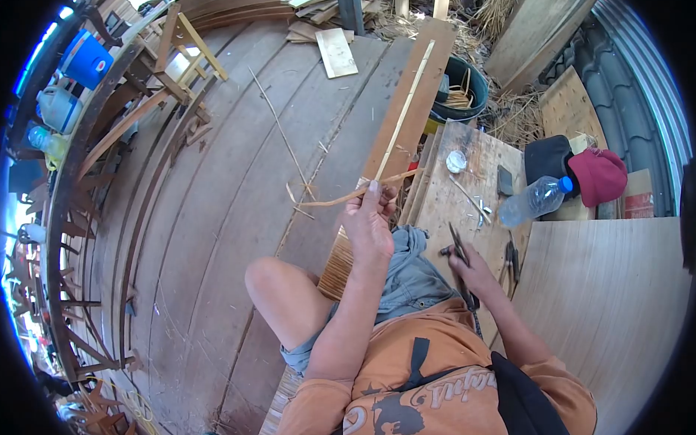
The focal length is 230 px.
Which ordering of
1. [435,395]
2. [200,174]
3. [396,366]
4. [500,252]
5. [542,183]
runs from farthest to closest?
[200,174] → [500,252] → [542,183] → [396,366] → [435,395]

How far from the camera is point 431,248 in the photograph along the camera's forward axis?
562 mm

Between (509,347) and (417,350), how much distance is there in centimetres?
19.3

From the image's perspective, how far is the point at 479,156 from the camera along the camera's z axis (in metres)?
0.599

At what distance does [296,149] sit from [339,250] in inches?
27.00

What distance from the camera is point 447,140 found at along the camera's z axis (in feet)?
2.028

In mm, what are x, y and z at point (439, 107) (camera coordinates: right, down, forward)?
(317, -378, 681)

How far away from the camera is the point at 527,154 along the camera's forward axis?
533 mm

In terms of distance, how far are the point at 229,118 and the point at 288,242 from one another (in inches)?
29.81

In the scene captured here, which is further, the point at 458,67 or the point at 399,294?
the point at 458,67

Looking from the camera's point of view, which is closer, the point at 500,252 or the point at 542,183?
the point at 542,183

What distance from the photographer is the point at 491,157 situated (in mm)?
592

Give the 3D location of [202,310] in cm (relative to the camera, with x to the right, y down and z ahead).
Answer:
(-69.3, 44.2, 86.3)

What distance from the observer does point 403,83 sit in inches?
14.99

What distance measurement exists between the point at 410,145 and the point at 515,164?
18.37 inches

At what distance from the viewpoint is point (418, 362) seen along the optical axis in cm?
26.5

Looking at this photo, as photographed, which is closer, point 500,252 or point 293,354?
point 293,354

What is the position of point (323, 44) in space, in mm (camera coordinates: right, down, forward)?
(-146, -1015, 1056)

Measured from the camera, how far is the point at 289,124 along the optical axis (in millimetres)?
1016

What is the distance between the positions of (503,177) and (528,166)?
0.347ft

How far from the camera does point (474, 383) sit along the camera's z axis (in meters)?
0.188

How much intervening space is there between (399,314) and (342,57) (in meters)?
1.268

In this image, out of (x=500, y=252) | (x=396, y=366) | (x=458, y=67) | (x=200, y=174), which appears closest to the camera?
(x=396, y=366)
